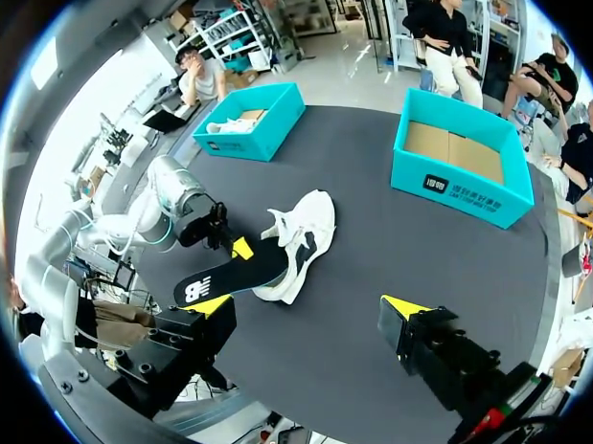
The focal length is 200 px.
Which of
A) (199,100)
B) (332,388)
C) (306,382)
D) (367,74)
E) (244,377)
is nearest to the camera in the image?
(332,388)

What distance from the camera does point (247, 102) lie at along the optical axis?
818 millimetres

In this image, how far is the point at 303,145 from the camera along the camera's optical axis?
25.19 inches

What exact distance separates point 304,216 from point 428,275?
318mm

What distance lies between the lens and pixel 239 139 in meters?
0.593

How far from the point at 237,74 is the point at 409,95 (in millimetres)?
3648

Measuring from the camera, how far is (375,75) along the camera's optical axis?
1.979 meters

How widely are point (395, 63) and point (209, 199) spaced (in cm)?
285.4

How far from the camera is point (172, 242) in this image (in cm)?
43.4

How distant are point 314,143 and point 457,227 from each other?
49.8 centimetres

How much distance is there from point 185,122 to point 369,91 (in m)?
1.946

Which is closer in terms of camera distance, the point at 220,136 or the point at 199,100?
the point at 220,136

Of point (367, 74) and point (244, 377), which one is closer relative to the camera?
point (244, 377)

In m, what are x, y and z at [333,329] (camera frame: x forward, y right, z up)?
(0.389, 0.079, -0.235)

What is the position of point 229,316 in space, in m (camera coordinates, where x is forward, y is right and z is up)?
(0.100, -0.038, -0.052)

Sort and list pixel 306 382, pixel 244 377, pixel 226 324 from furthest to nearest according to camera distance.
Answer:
pixel 244 377 → pixel 306 382 → pixel 226 324

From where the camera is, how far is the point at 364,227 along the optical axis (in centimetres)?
46.1

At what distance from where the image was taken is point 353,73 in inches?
83.39

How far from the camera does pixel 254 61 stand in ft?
8.899

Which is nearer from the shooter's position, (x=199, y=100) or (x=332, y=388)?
(x=332, y=388)

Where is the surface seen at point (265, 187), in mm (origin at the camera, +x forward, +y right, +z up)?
(617, -96, 109)

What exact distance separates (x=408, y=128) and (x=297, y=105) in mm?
413

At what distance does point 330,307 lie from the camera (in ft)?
1.353
